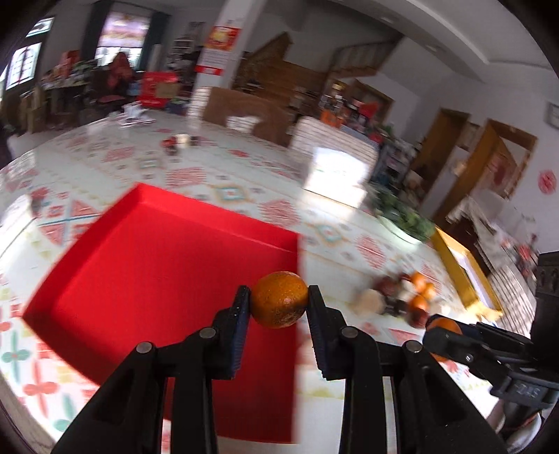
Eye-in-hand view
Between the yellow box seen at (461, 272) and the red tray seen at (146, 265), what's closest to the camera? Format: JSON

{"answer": "red tray"}

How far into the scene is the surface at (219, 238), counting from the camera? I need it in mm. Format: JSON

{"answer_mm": 269}

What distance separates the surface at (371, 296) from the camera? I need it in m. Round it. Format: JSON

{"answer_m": 0.25}

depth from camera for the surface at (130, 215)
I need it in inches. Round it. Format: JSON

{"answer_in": 9}

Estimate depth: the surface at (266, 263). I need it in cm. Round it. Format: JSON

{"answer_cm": 27}

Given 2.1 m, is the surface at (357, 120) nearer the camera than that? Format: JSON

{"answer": false}

